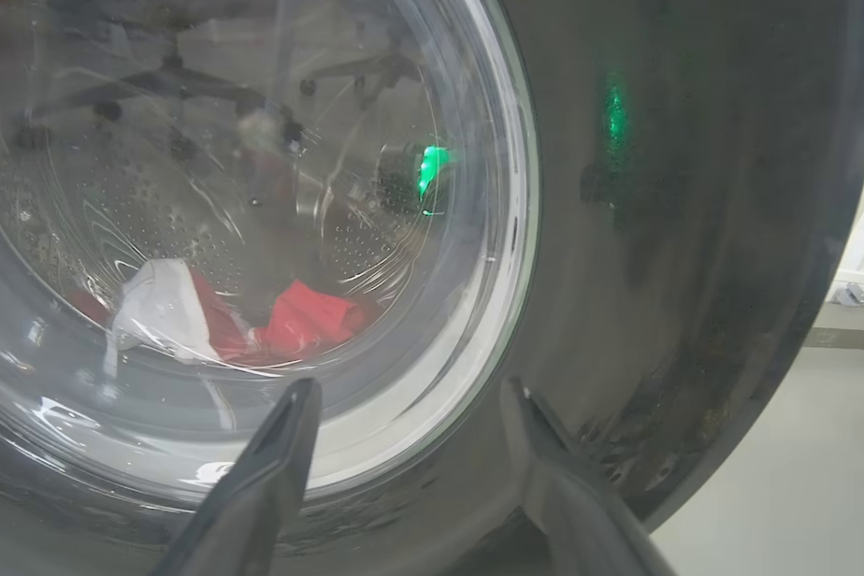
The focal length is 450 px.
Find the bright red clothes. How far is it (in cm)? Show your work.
Location: (303, 318)
Endpoints: (272, 312), (348, 340)
Size in the image = √((348 - 272)² + (340 - 312)²) = 81 px
True size ≈ 6.5 cm
Distance = focal length × true size / size in the image = 450 × 6.5 / 81 = 36.1 cm
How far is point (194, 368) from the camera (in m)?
0.34
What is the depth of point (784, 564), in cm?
70.6
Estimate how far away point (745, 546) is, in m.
0.73
